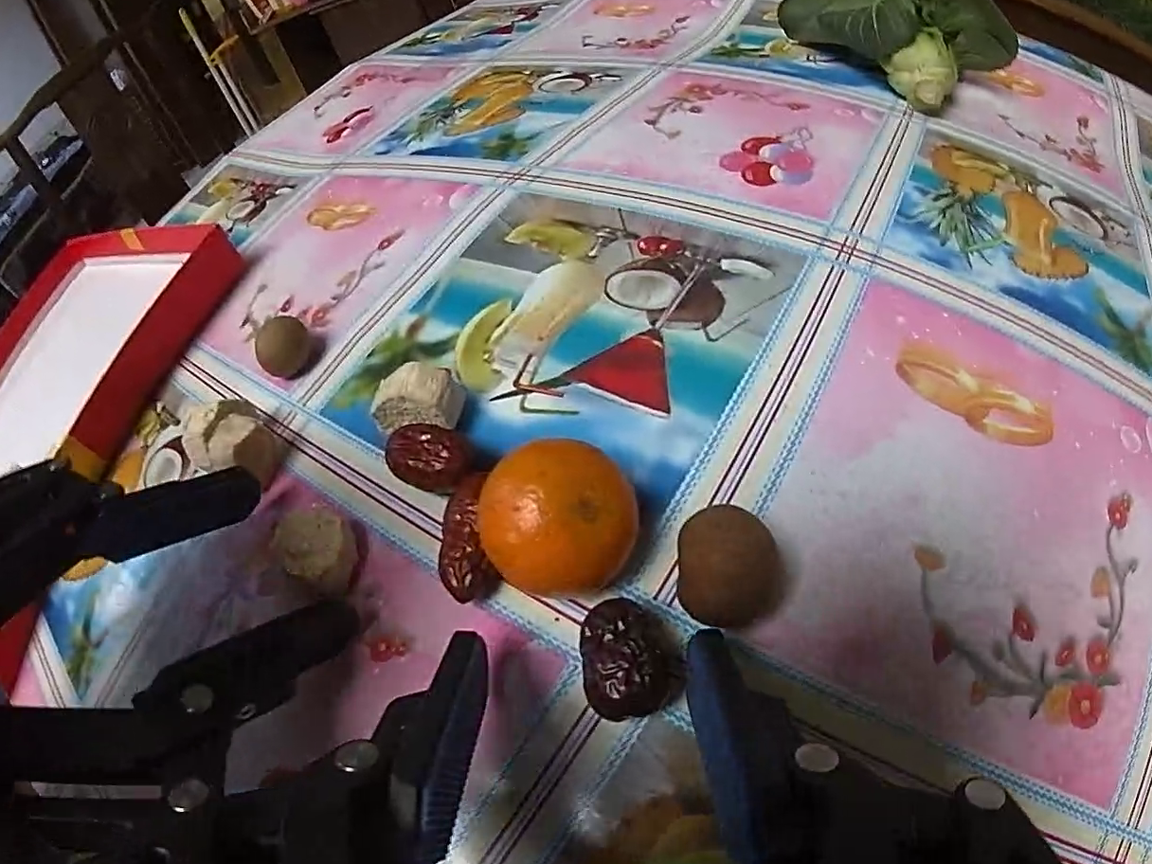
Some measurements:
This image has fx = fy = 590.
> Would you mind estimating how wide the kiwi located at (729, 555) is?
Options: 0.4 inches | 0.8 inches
0.8 inches
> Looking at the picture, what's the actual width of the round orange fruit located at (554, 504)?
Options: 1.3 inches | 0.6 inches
1.3 inches
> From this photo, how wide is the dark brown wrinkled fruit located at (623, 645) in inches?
0.7 inches.
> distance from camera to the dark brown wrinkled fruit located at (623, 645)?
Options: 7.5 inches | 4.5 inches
4.5 inches
